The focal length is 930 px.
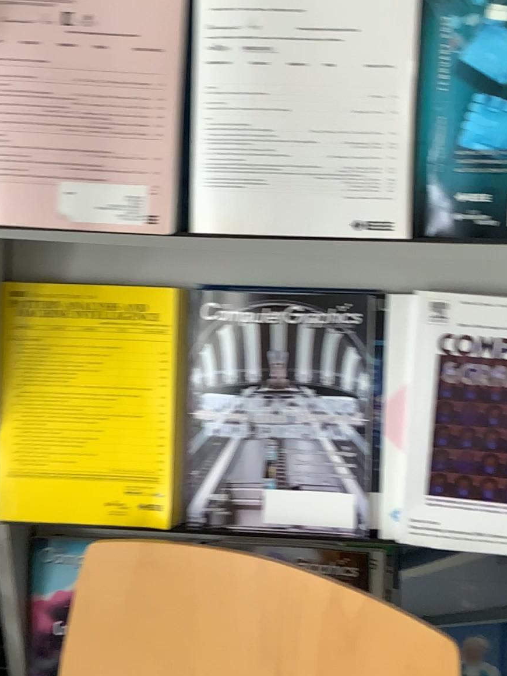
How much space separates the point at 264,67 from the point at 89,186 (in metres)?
0.20

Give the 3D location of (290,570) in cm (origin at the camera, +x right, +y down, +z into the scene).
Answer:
(4, 24, 100)

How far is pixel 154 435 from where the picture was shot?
3.48 ft

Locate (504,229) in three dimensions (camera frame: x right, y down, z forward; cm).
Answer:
(24, -10, 88)

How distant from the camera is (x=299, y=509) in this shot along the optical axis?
3.52ft

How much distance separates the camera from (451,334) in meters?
1.03

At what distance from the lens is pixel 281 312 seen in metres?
1.03

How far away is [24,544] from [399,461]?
49cm

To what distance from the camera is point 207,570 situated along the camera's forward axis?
1.02 metres

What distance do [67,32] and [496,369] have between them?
0.57m

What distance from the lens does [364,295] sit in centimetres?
104

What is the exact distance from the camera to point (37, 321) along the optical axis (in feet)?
3.42

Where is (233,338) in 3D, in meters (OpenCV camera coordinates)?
(-0.02, 0.00, 1.04)

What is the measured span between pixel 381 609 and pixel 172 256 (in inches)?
17.0

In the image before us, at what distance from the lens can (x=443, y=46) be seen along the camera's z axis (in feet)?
2.84

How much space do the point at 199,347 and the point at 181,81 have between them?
313 mm

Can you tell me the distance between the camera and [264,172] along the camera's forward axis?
87 centimetres
